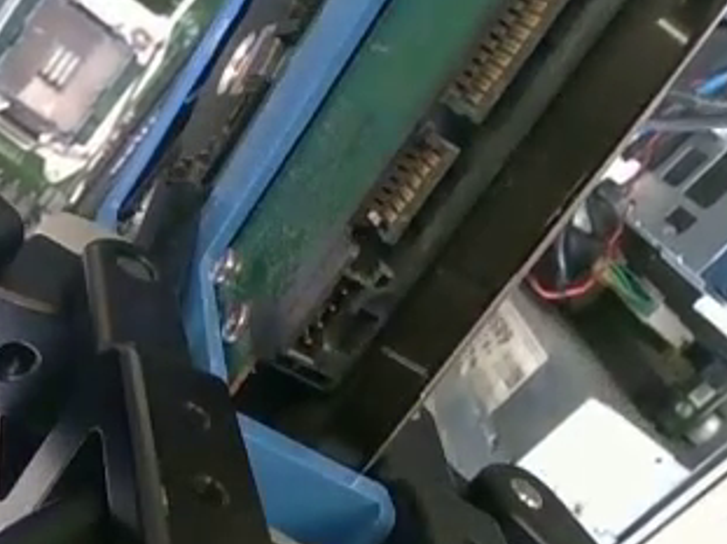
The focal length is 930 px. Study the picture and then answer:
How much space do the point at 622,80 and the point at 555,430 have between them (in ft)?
1.013

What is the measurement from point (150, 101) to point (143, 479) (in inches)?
16.10

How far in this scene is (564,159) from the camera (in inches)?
4.35

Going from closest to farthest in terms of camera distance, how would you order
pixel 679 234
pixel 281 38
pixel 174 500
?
1. pixel 174 500
2. pixel 281 38
3. pixel 679 234

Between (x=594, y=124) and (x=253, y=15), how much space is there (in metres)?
0.090

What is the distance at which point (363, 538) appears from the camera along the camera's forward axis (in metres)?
0.108

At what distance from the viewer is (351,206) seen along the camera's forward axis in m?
0.115

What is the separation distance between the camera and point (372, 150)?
117 millimetres

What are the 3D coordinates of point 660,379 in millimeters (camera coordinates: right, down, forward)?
(136, 50, 457)

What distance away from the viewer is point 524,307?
0.475 m

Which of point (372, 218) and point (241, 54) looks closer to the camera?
point (372, 218)

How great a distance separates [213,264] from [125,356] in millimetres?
42

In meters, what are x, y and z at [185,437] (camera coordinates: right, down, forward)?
(-0.017, 0.016, 0.086)

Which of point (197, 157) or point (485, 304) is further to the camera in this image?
point (197, 157)

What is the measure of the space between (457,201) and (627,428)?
31.5cm

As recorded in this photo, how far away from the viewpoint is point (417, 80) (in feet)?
0.383

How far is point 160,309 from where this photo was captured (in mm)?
109

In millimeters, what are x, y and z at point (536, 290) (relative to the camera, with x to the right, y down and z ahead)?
(85, 10, 486)

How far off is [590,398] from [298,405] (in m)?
0.298

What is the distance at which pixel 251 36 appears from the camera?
0.175m

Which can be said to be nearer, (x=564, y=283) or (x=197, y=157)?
(x=197, y=157)

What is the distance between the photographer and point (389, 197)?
0.373ft

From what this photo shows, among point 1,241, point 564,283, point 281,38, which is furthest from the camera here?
point 564,283
